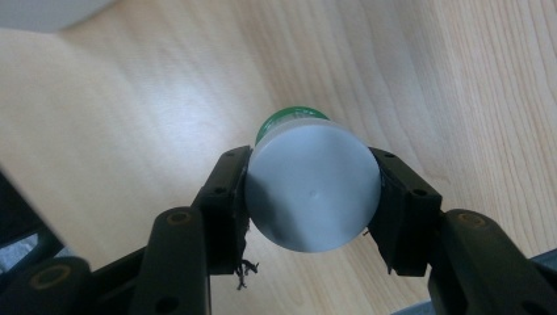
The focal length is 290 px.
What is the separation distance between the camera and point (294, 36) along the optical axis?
6.42 inches

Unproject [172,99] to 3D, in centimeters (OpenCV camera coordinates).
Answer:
(-6.3, -3.5, 17.0)

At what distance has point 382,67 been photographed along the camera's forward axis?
0.559ft

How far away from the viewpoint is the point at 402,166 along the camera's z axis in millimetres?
88

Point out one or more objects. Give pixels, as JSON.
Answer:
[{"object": "green cap", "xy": [289, 114]}]

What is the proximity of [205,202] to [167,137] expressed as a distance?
11.8cm

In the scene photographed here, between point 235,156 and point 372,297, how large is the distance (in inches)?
7.37

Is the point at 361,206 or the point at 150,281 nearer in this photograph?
the point at 150,281

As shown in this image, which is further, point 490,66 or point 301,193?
point 490,66

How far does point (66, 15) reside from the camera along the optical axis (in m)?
0.150

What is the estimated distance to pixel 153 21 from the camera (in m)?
0.158

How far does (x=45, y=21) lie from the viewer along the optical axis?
0.483 feet

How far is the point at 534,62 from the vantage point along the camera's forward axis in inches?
6.82

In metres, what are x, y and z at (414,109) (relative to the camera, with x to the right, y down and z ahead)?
(0.086, -0.030, 0.179)

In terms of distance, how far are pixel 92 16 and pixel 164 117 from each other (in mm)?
65

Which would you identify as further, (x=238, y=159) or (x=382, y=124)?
(x=382, y=124)

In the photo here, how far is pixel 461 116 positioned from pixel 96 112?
227mm

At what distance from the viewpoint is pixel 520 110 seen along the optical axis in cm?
18.2
